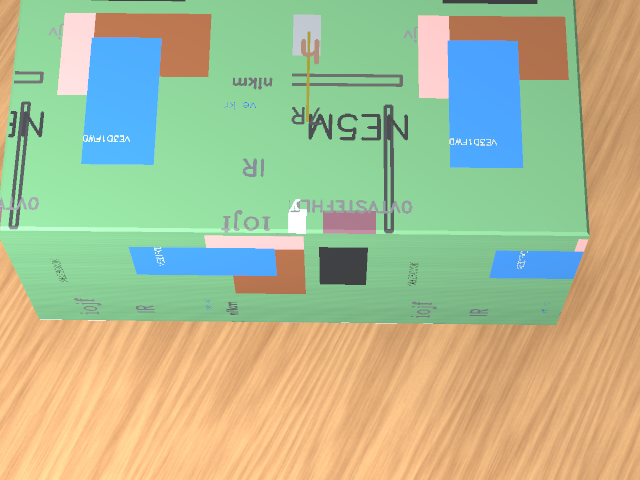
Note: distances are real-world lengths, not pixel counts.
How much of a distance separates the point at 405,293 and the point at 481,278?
2.4 cm

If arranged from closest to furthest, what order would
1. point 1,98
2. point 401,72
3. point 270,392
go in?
1. point 401,72
2. point 270,392
3. point 1,98

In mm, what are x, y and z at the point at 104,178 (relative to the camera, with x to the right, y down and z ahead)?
(-58, -17, 417)

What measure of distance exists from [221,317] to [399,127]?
88 mm

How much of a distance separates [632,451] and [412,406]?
0.066 meters

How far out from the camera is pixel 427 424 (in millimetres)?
460

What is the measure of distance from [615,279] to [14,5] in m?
0.218

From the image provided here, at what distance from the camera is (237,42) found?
434 millimetres

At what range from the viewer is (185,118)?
424 millimetres

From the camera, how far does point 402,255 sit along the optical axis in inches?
16.67

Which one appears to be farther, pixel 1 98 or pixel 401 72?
pixel 1 98

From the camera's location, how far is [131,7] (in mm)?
438

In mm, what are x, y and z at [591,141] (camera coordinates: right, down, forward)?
(87, -32, 497)

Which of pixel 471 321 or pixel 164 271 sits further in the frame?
pixel 471 321

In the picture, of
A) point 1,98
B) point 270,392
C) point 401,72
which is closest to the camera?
point 401,72

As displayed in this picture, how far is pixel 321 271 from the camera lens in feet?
1.426

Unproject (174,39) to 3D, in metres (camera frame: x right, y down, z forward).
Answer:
(-0.041, -0.056, 0.434)

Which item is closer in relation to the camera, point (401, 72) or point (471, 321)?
point (401, 72)

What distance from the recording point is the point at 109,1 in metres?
0.439

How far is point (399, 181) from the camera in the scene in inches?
16.37

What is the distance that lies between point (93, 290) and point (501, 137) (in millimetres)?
127

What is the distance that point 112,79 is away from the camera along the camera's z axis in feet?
1.408
